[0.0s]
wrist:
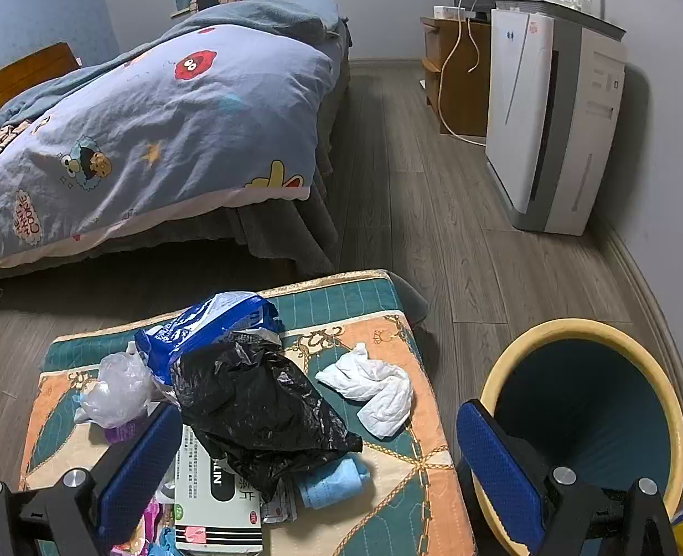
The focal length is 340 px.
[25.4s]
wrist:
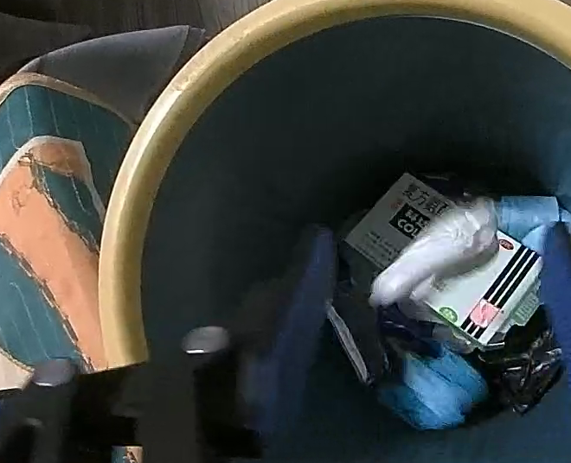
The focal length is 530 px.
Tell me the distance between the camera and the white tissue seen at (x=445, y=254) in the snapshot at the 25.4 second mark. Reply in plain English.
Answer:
Its depth is about 339 mm.
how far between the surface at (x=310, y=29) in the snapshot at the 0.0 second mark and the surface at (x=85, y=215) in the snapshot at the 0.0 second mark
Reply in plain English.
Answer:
Around 598 mm.
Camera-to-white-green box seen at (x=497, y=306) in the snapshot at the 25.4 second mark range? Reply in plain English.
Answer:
I'd estimate 318 mm.
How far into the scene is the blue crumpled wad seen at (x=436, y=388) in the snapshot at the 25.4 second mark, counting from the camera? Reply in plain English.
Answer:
Roughly 328 mm from the viewpoint.
